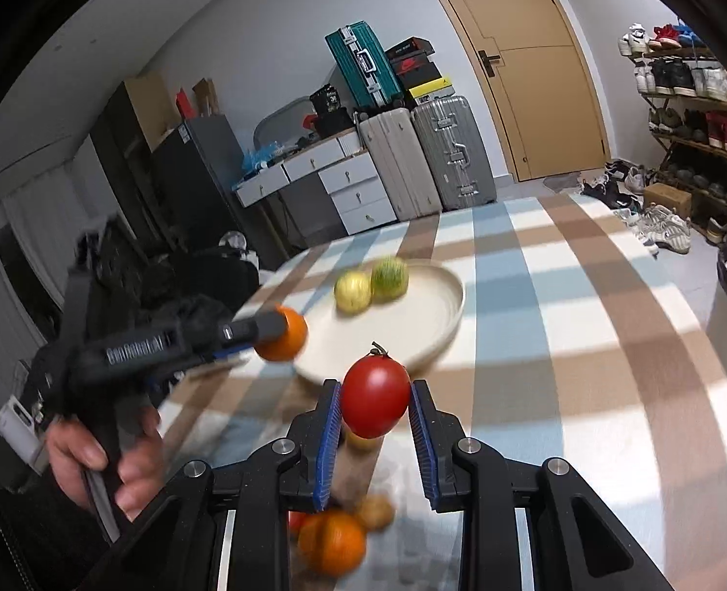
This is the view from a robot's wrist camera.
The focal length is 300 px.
(1) What distance is there between the tomato @ [374, 399] and the surface at [295, 221]? In inches, please. Just the number.
Solution: 100.9
(2) Less than 7.2 inches between the lens and the tomato @ [374, 399]? True or false?
Solution: True
(3) From this vantage point, how far off is the surface at [154, 126]? In inches, please. Just the number.
Solution: 75.0
(4) the depth at the surface at [295, 221]? In inches, please. Just the number.
Solution: 98.6
(5) I need to know: is the surface at [600, 422] nearer the camera than the surface at [396, 79] is? True or false?
Solution: True
(6) How much distance separates the camera from the surface at [474, 521]? In inches, please. Just the number.
Solution: 1.9
(7) Now find how far the surface at [480, 262] is from the surface at [154, 126]. In inches, please. Just the number.
Solution: 118.2
